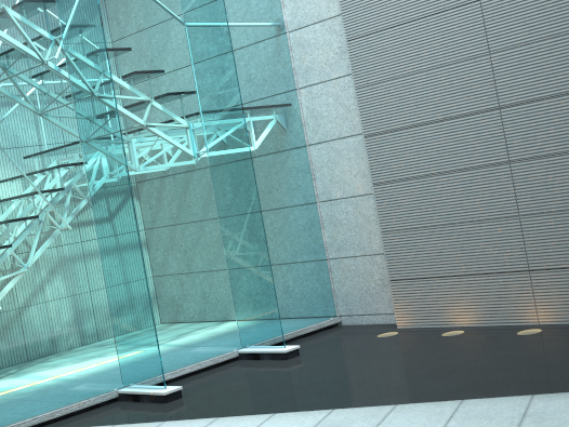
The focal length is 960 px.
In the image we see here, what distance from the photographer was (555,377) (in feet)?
13.9

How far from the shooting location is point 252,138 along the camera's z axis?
6.33 metres

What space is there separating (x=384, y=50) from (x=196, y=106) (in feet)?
4.00

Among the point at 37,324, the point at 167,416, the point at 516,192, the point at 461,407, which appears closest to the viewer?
the point at 461,407

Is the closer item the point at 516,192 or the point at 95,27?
the point at 95,27

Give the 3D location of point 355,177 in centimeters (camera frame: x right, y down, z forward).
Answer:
(47, -24, 647)

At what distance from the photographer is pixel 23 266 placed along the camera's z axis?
500cm

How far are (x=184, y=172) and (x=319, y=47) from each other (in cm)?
139

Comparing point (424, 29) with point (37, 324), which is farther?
point (424, 29)

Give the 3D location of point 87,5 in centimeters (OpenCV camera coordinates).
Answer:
(-107, -113, 513)

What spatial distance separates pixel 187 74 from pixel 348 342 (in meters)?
1.95

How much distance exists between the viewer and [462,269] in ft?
19.0

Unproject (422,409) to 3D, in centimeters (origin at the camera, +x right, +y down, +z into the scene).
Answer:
(54, 76, 382)

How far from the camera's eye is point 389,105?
5978mm

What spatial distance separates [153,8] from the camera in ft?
19.1

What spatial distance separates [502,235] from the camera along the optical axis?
557 centimetres

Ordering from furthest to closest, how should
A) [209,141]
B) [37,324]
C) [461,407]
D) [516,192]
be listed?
[209,141] → [516,192] → [37,324] → [461,407]

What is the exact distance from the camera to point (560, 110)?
5.23 meters

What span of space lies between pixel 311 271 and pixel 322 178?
0.65 m

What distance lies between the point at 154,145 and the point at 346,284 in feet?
5.81

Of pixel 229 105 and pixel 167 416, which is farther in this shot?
pixel 229 105

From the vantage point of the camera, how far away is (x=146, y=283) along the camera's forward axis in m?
5.10

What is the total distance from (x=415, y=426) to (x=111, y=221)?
7.58 feet
